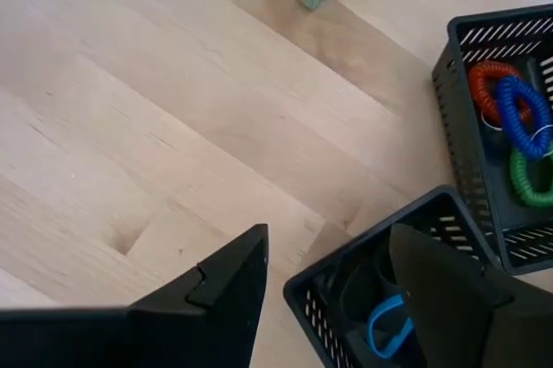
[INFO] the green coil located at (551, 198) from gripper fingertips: 21.2 cm
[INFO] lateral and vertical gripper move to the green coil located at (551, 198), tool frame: 16.8 cm to the right / 3.9 cm down
